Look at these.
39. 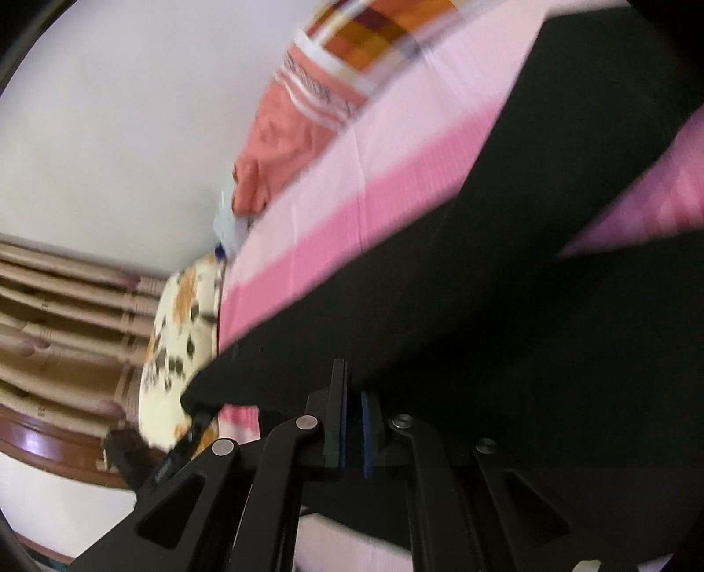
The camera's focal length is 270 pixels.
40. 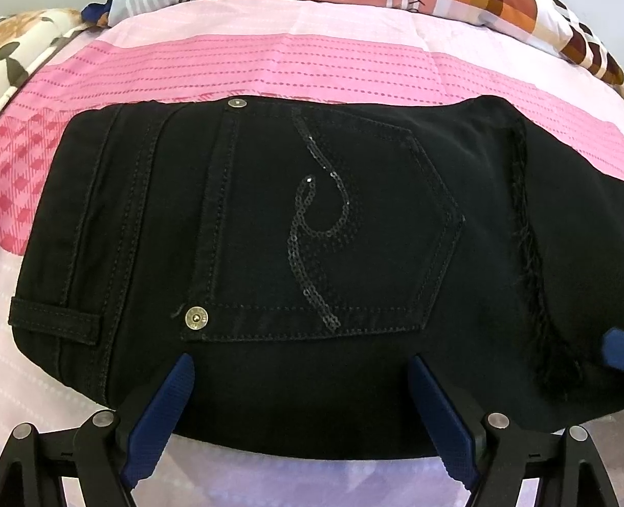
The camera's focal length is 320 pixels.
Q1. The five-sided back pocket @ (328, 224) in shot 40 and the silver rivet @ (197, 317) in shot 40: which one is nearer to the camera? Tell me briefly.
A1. Should be the silver rivet.

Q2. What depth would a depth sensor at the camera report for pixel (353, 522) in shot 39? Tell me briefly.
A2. The camera is 15.2 cm from pixel (353, 522) in shot 39.

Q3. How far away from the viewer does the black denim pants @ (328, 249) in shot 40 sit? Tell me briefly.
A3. 13.4 cm.

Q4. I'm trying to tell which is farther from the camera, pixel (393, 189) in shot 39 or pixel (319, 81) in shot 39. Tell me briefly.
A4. I think pixel (319, 81) in shot 39.

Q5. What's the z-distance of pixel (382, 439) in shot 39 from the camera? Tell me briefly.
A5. Its depth is about 7.5 cm.

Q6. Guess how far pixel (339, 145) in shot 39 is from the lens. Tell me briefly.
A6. Its depth is about 29.7 cm.

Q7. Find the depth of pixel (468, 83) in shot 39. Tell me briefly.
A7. Somewhere near 16.1 cm.

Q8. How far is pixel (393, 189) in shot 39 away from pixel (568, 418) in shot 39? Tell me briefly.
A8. Roughly 20.4 cm in a straight line.

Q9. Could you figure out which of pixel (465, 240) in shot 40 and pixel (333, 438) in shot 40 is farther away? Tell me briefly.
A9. Pixel (465, 240) in shot 40 is deeper.

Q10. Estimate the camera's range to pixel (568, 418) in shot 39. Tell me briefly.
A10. 9.0 cm or so.

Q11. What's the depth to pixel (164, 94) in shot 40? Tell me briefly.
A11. About 22.5 cm from the camera.

